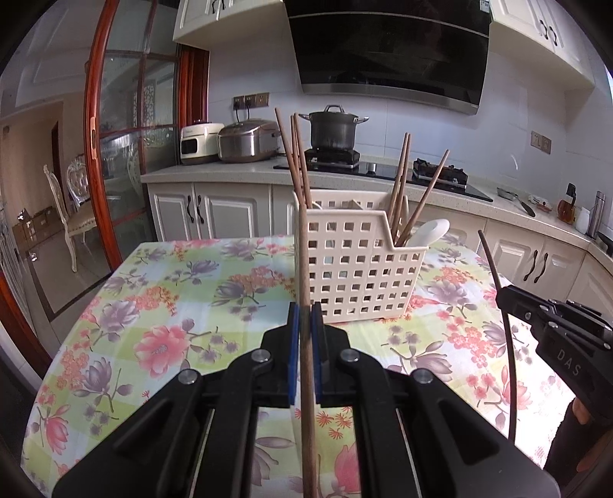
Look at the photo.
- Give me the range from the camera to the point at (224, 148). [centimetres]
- 100.2 centimetres
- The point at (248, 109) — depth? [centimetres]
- 124.0 centimetres
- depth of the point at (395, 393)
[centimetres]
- 6.3 centimetres
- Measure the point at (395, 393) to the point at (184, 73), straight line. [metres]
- 1.819 metres
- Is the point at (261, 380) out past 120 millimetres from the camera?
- No
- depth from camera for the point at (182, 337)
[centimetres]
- 24.9 centimetres
